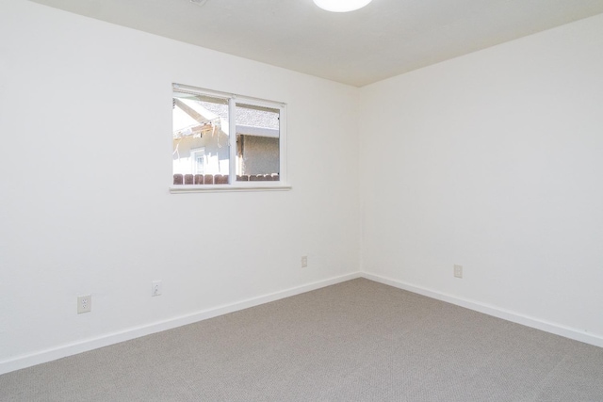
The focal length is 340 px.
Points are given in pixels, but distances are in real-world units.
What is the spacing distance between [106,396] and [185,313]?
38.9 inches

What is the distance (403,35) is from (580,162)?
5.26 feet

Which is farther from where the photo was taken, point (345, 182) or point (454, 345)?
point (345, 182)

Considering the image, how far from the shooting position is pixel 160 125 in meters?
2.66

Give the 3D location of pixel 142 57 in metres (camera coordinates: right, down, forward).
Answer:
(-1.20, -1.08, 2.56)

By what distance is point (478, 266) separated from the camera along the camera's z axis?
3078 millimetres

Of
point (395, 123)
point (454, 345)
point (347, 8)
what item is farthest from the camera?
point (395, 123)

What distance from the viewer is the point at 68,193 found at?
2299mm

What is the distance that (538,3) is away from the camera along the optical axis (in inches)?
85.4

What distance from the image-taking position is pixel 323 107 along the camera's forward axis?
3750 mm

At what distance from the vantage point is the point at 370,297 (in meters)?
3.46

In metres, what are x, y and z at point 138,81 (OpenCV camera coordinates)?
(-1.22, -0.90, 2.55)

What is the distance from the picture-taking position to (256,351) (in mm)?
2340

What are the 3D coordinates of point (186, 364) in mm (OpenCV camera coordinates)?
(-742, 1054, 2178)

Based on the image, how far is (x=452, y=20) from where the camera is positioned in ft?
7.83

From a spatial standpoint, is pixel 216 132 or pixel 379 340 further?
pixel 216 132

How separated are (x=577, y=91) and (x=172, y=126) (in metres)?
3.06

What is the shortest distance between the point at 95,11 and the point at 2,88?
0.76 metres

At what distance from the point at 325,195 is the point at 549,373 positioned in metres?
2.42

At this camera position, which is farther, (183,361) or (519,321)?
(519,321)

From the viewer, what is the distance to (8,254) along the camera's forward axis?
2109 millimetres

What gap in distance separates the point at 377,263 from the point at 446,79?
2.10 meters

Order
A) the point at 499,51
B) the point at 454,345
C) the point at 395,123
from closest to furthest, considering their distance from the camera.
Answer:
1. the point at 454,345
2. the point at 499,51
3. the point at 395,123
